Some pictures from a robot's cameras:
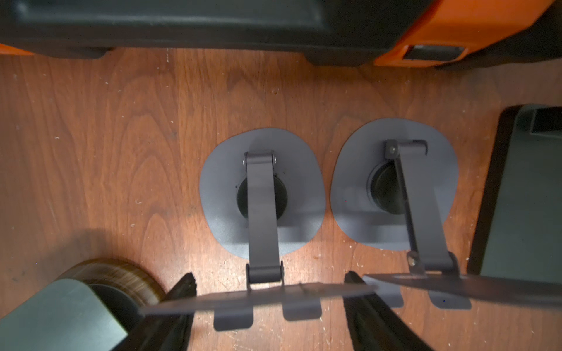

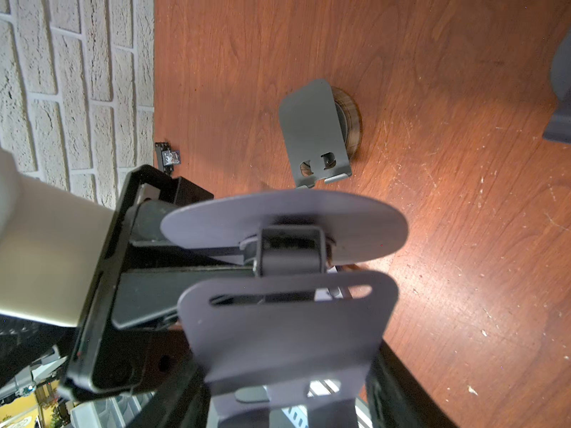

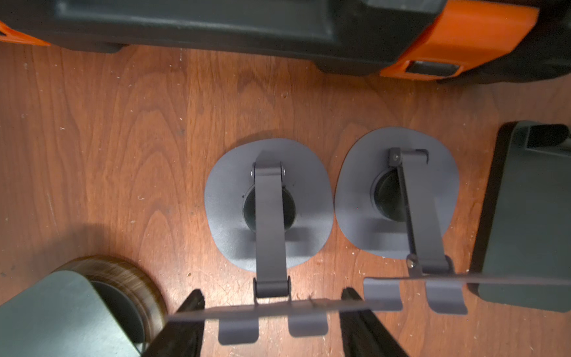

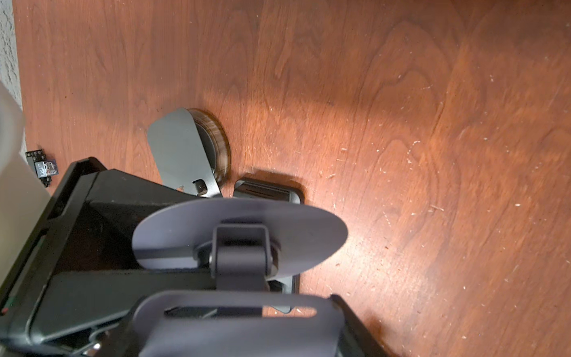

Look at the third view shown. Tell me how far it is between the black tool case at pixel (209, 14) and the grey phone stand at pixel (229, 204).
I'd say 4.0 inches.
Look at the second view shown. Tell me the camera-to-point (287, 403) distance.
The depth is 3.6 inches.
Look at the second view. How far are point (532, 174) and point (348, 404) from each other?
They're about 7.6 inches apart.
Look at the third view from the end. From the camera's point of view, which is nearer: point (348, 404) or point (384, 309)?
Closer: point (384, 309)
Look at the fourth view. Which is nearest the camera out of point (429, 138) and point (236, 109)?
Point (429, 138) is nearer.
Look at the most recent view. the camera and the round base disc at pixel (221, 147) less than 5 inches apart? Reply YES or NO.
NO.
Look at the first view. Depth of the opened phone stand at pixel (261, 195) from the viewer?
About 4.3 inches from the camera.
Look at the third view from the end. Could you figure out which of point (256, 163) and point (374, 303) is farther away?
I'd go with point (256, 163).
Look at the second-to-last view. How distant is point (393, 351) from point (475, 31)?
Roughly 4.3 inches in a straight line.
